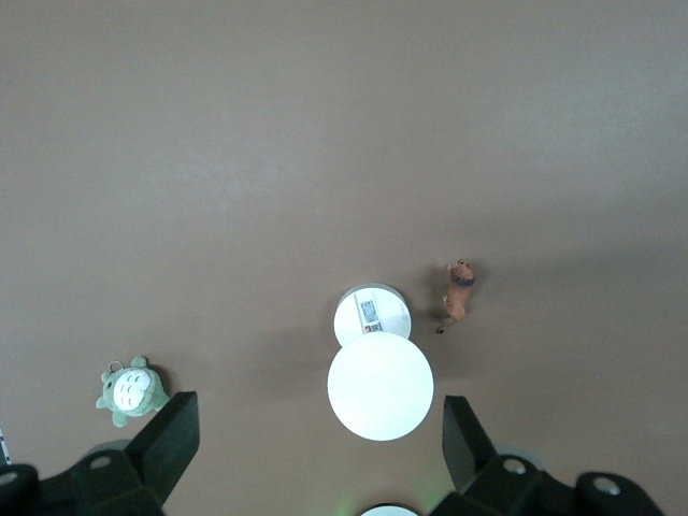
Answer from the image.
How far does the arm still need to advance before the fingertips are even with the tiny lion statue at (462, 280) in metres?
0.416 m

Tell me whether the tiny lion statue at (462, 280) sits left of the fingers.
no

